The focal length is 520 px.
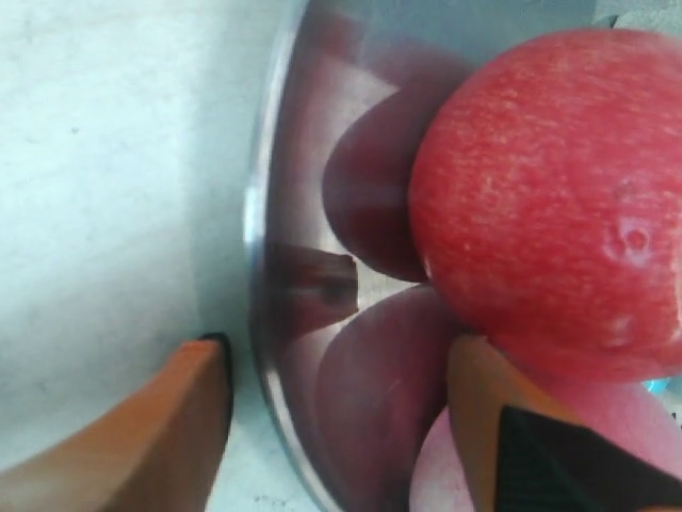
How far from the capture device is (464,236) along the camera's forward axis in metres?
0.106

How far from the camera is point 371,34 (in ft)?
0.398

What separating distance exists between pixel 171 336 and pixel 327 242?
0.138 ft

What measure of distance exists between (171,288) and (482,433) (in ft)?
0.238

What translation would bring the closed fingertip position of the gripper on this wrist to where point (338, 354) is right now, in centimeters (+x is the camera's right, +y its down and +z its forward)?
(-0.2, -0.2, 0.9)

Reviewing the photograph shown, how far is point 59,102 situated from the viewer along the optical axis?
101mm

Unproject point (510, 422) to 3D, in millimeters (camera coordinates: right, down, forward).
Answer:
(28, 31, 85)

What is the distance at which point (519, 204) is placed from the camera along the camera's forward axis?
99 millimetres

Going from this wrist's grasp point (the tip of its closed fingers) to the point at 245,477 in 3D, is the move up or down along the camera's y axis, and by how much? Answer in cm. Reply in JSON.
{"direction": "down", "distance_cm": 3.1}

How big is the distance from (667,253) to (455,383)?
1.95 inches

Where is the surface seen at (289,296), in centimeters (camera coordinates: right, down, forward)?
(-1.2, 1.5, 12.1)

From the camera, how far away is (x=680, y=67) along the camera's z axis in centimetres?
9.4

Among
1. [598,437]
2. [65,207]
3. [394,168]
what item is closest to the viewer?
[598,437]

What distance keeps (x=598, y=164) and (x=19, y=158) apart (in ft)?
0.346

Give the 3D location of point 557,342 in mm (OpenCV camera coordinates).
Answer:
(42, 21, 101)

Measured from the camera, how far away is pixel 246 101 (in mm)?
121

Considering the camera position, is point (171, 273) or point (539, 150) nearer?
point (539, 150)

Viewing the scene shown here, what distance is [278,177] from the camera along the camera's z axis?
11.8cm

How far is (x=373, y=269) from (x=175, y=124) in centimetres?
5.7

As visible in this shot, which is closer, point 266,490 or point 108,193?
point 108,193

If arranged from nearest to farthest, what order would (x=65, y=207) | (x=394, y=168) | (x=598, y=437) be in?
(x=598, y=437)
(x=65, y=207)
(x=394, y=168)

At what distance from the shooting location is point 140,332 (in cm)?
11.8

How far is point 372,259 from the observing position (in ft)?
0.423

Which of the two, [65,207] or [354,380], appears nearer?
[65,207]

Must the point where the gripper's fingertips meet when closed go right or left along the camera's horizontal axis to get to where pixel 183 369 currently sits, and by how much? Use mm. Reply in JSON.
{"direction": "left", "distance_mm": 30}

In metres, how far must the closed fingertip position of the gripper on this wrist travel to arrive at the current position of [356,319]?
0.015
